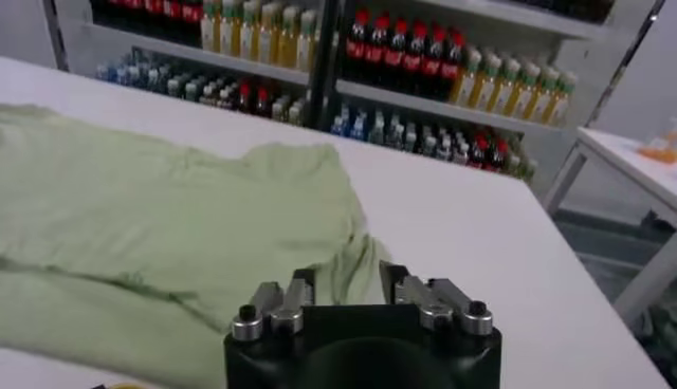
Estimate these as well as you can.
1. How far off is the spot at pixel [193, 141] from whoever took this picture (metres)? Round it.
roughly 0.55 metres
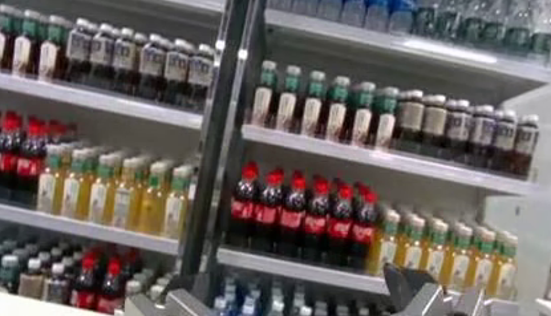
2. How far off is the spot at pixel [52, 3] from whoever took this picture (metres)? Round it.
roughly 1.57 metres
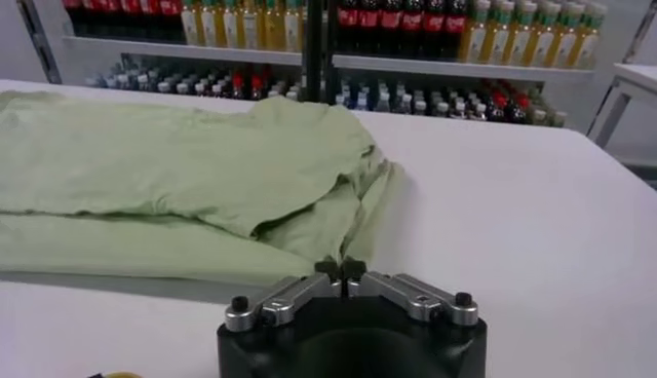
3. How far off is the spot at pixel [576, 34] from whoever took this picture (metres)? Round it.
roughly 1.08 metres
